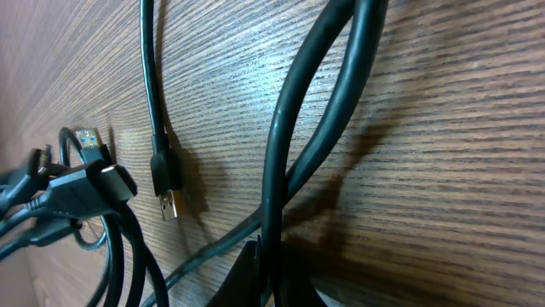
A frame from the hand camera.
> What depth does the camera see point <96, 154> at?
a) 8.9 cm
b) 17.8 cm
b
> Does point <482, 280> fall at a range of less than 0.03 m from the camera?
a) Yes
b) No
b
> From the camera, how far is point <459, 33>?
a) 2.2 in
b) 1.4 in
a
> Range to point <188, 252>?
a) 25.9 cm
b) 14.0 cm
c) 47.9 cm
b
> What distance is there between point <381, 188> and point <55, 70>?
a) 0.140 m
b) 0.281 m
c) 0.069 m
b
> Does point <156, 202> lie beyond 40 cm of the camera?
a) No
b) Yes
a
